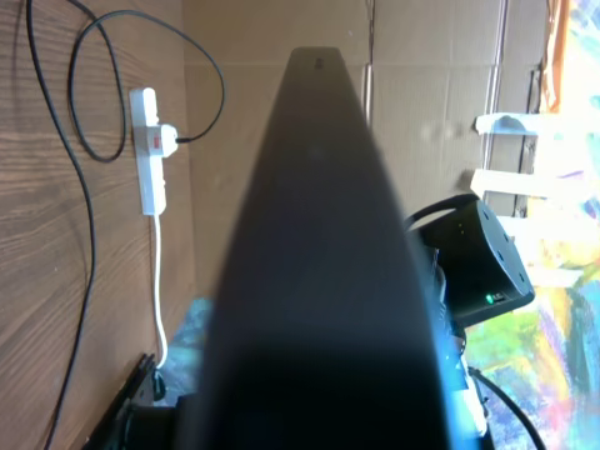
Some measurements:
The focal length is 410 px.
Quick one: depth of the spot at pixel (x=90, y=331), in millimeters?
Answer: Its depth is about 494 mm.
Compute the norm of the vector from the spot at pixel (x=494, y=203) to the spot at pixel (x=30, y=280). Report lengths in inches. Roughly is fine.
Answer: Close to 41 in.
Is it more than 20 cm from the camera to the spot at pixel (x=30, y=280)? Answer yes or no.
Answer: yes
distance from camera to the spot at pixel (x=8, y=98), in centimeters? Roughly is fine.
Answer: Estimated at 35 cm.
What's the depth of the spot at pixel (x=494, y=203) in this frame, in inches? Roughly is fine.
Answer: I'd estimate 42 in.
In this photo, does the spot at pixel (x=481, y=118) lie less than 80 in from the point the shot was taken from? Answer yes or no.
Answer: yes
